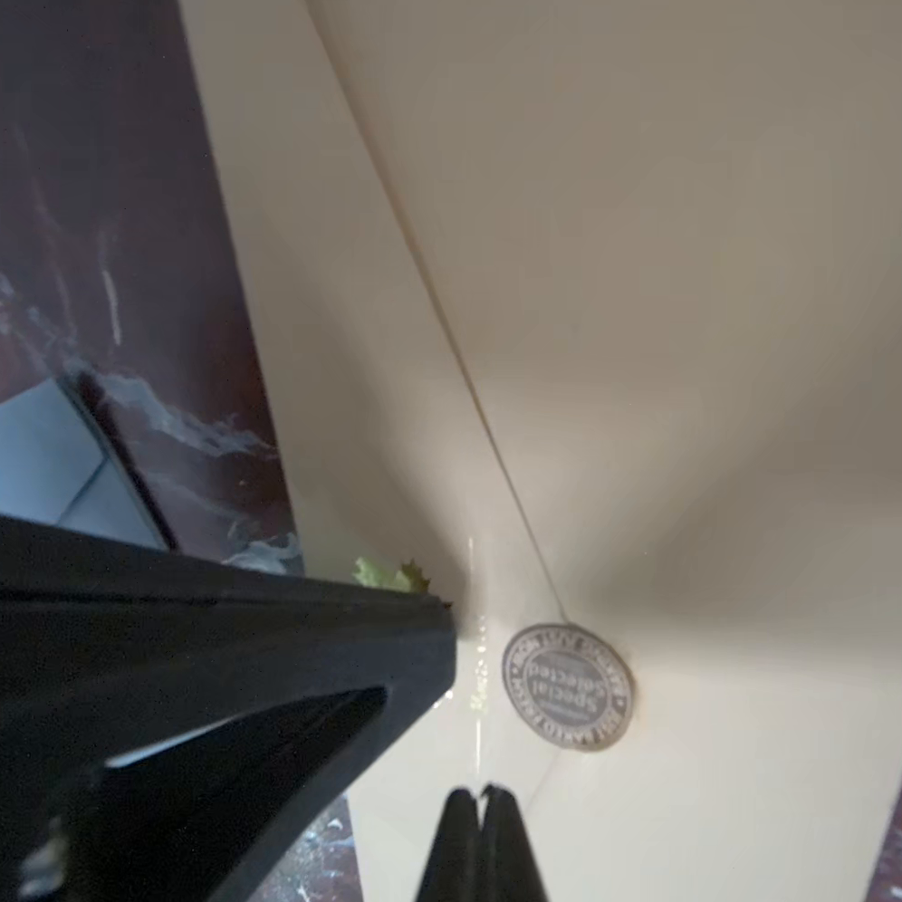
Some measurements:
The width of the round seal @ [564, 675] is 0.026 m.
